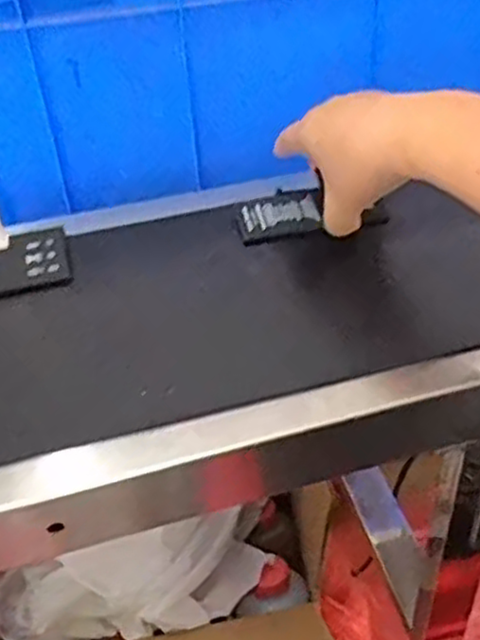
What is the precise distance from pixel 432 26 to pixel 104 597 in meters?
0.651

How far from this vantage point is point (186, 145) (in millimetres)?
669

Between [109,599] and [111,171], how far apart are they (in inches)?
17.17

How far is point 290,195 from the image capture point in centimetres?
51.5

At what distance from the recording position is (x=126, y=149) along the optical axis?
664 mm

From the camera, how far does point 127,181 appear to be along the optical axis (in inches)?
26.74

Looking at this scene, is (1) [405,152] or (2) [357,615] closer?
(1) [405,152]

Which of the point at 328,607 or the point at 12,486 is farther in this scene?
the point at 328,607

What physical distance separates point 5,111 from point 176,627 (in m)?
0.523

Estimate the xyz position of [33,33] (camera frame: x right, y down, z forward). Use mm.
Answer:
(-167, -233, 589)

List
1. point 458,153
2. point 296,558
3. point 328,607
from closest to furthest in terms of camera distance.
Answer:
point 458,153, point 296,558, point 328,607

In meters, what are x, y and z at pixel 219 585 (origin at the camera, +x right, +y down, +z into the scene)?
(-0.022, 0.290, 0.788)

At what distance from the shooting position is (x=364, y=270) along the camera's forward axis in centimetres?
49.5

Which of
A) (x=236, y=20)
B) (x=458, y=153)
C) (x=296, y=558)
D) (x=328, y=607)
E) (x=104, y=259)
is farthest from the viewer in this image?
(x=328, y=607)

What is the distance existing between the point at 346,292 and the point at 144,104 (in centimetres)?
27.5

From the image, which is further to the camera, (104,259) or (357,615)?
(357,615)

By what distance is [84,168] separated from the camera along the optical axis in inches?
26.14

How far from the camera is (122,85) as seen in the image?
0.630 meters

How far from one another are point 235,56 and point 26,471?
16.77 inches

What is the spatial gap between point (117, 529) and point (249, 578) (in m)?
0.475

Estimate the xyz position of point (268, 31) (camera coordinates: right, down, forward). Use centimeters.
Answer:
(2.5, -25.3, 62.8)

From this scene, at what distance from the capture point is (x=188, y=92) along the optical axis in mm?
641

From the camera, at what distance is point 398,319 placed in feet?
1.630
